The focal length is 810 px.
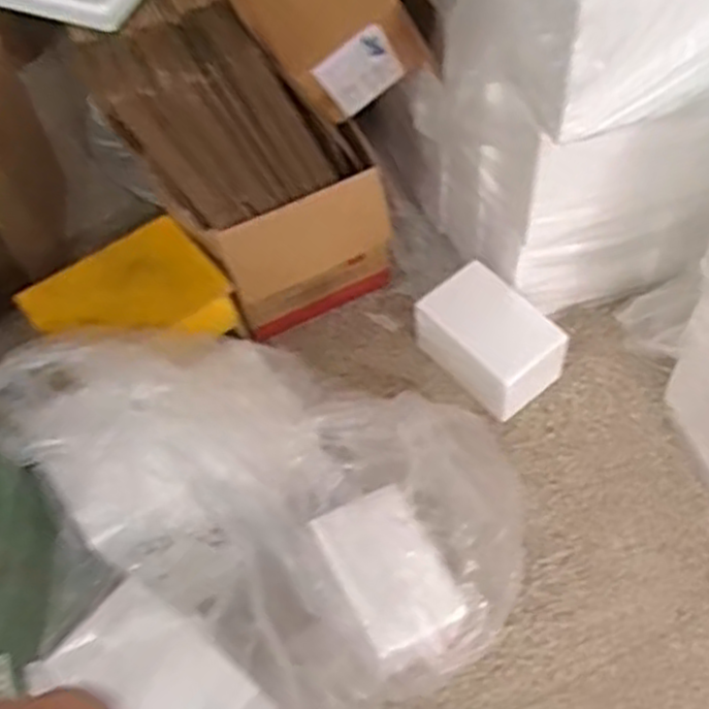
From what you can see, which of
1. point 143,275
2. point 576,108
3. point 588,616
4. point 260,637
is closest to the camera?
point 260,637

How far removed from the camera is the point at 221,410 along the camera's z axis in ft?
3.85

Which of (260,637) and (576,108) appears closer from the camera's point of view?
(260,637)

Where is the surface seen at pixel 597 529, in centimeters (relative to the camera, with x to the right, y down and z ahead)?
(42.7, 31.0, 135.4)

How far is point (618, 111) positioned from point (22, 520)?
1.01 meters

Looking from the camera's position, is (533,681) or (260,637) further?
(533,681)

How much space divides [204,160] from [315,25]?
0.27 m

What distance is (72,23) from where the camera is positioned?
3.999 feet

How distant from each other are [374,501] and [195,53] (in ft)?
2.31

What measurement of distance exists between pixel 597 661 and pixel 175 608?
0.67 meters

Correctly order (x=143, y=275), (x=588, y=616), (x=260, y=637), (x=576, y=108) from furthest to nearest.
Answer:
(x=143, y=275), (x=588, y=616), (x=576, y=108), (x=260, y=637)

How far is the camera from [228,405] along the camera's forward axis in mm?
1172

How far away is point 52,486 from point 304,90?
727 mm

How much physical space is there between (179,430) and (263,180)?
460 millimetres

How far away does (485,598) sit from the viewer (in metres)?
1.12

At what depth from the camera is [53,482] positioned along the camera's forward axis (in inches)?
44.66

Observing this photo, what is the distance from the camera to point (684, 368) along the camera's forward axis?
136.8 cm

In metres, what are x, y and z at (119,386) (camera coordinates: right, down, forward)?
(-0.319, 0.050, 1.154)

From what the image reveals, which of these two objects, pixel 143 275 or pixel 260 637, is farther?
pixel 143 275

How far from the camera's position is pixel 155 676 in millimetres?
1022

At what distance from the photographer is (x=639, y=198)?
139.4cm

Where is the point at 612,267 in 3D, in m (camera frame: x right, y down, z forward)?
(0.496, -0.162, 1.529)

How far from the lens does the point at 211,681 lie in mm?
1010
